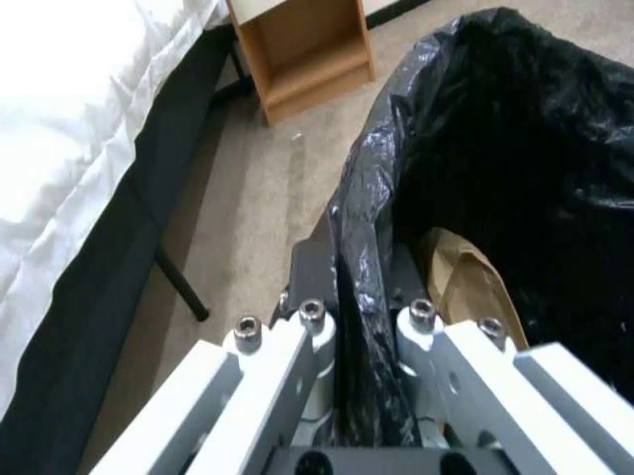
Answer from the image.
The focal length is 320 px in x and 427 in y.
The point at <199, 417> appears at a camera distance of 7.1 centimetres.
The crumpled brown paper bag at <468, 283> has a depth from the camera of 20.0 centimetres.
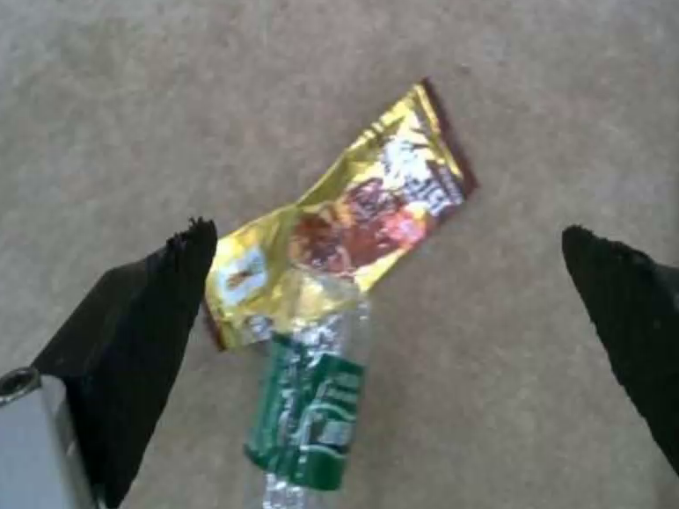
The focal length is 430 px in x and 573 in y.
The wrapper at <356, 221> appears at a camera distance of 30.6 centimetres.
The point at <641, 173> has a depth from the camera of 33.7 centimetres.
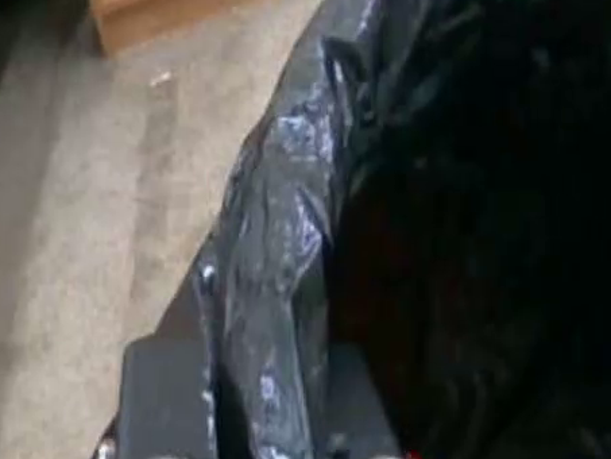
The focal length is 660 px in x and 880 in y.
The bin at <580, 182> appears at a camera distance of 20.5 centimetres.
The point at <545, 91> has a depth from the camera of 18.8 centimetres.
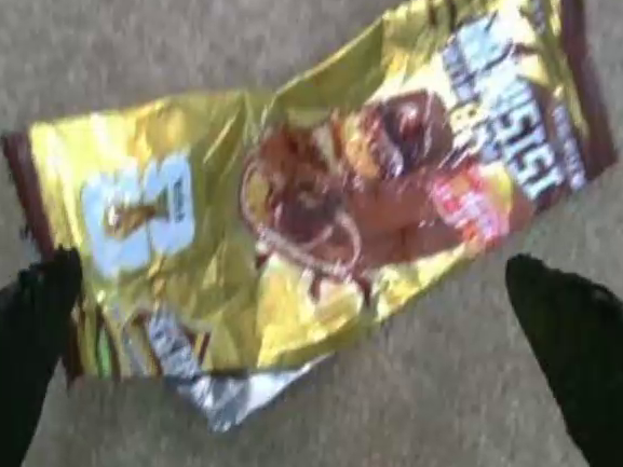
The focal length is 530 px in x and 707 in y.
The shiny gold snack wrapper at <316, 182> appears at a camera distance of 17.0 centimetres.
The point at <233, 176> has a depth from the camera of 15.4 centimetres.
